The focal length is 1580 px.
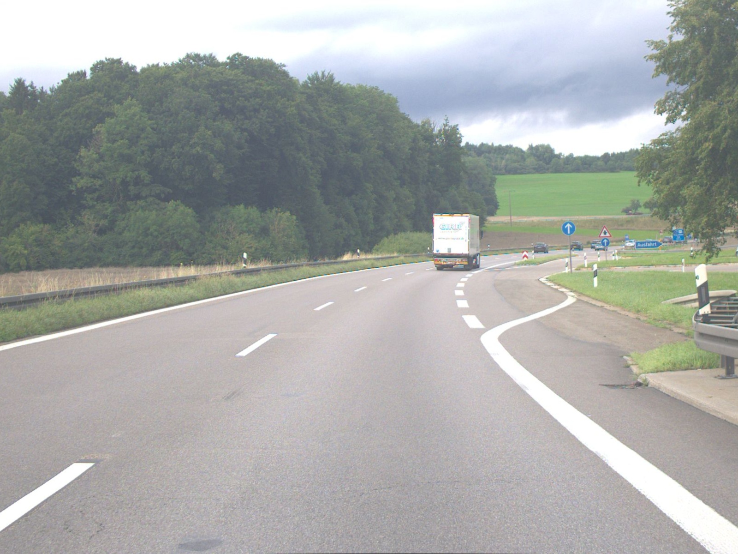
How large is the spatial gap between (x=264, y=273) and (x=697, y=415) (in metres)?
47.8

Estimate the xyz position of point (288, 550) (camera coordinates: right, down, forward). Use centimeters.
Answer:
(-41, 138, 807)

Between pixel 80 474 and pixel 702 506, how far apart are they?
412 cm

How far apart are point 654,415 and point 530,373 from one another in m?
4.84

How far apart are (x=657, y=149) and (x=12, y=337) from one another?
5458cm

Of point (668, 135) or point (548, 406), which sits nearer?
point (548, 406)

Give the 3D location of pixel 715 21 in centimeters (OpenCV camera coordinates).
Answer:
(1533, -1125, 6974)

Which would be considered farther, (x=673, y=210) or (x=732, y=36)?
(x=673, y=210)

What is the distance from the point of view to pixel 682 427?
45.2 ft

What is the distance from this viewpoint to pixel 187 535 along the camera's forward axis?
27.7 ft

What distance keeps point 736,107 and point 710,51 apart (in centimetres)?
352

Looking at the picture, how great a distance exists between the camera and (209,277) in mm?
49695

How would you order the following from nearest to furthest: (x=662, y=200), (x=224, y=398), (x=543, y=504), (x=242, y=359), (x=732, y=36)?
(x=543, y=504) < (x=224, y=398) < (x=242, y=359) < (x=732, y=36) < (x=662, y=200)

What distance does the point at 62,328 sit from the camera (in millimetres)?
29180

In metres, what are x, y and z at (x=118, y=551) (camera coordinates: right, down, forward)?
(-1.26, 1.37, 7.98)

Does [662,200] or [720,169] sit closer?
[720,169]

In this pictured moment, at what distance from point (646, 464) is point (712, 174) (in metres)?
61.5

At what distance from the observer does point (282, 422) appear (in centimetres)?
1420

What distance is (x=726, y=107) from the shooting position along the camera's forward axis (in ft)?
229

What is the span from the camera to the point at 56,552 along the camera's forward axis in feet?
26.1

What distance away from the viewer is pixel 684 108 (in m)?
74.1

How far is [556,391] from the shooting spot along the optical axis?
17.5 meters

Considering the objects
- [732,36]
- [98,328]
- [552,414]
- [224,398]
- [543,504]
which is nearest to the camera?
[543,504]
